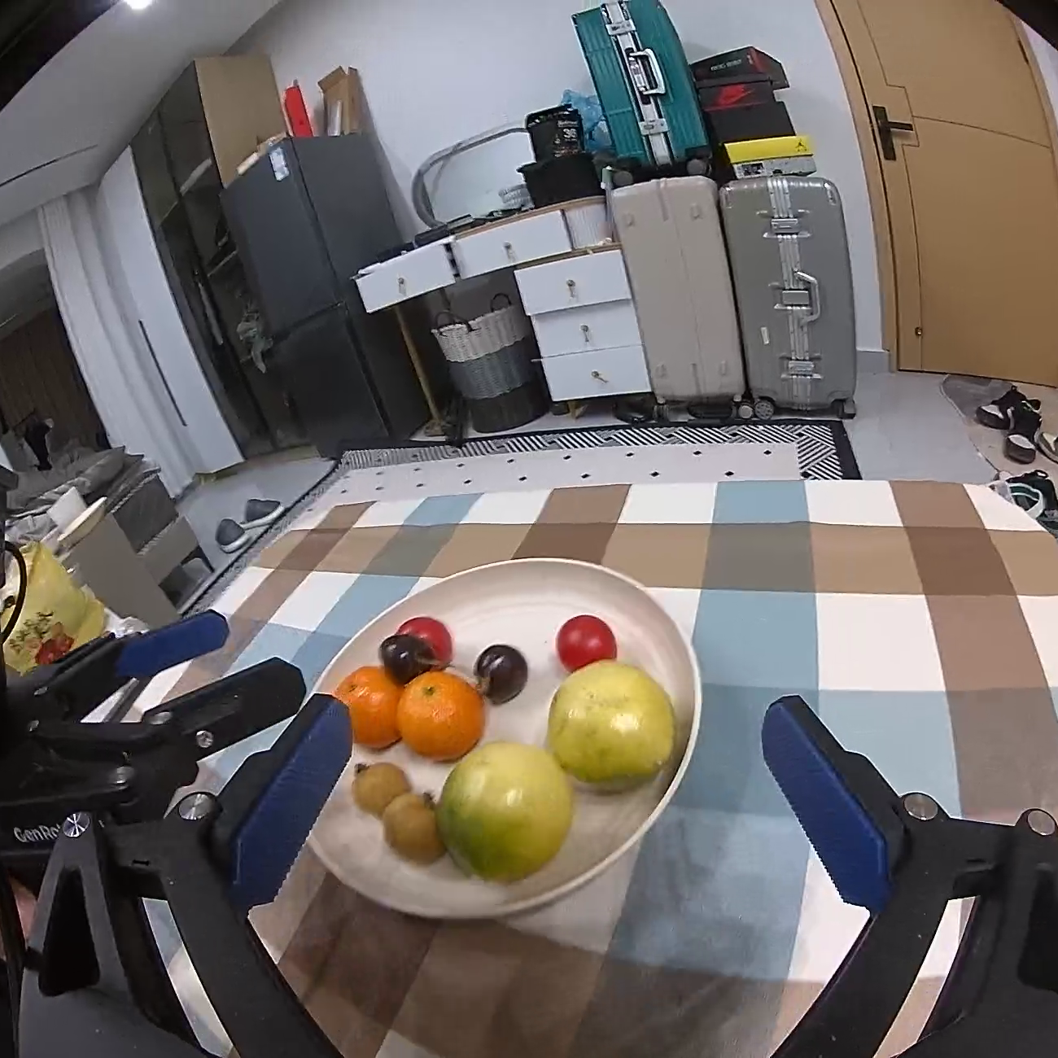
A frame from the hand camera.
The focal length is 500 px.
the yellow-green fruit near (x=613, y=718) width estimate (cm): 4.6
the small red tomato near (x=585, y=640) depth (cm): 22.9
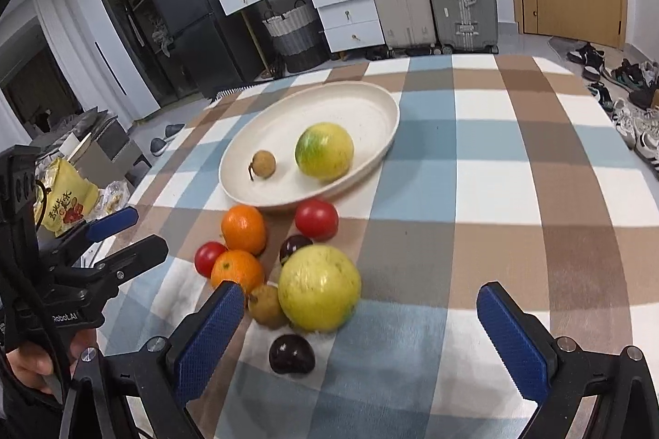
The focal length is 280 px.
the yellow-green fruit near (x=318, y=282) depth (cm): 13.9
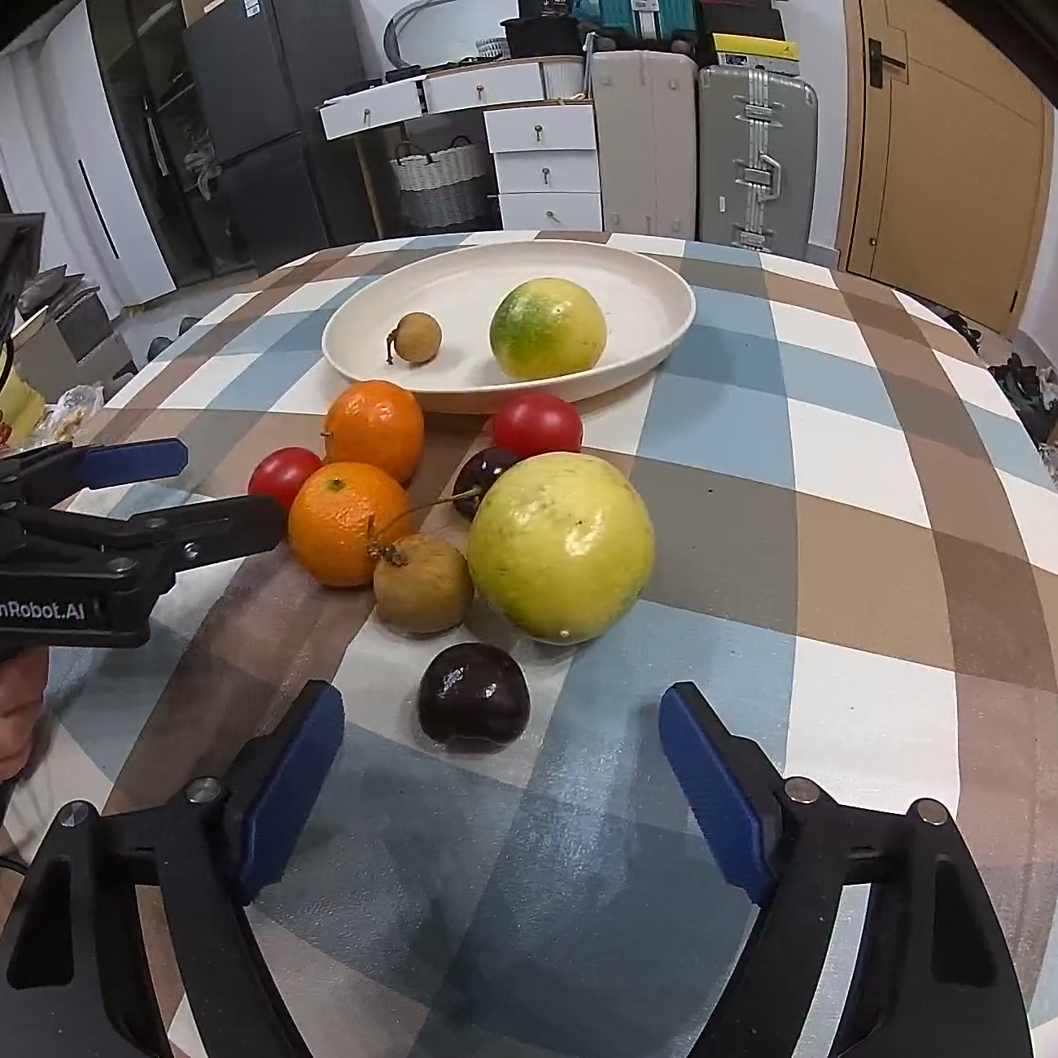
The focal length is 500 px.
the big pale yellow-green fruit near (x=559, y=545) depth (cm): 10.8
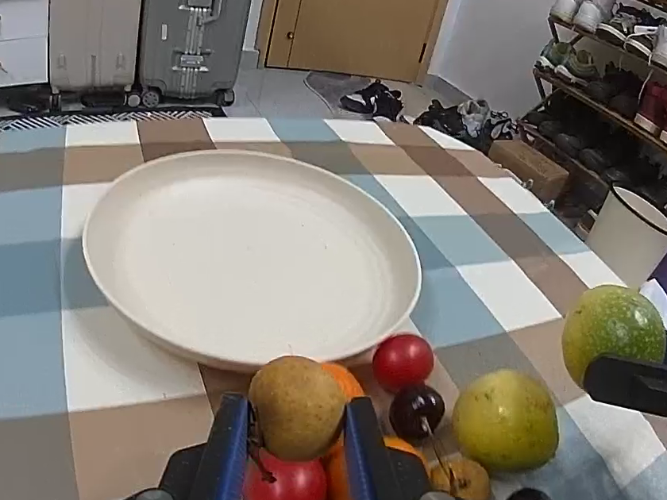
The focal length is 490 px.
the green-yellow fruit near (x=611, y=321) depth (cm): 16.3
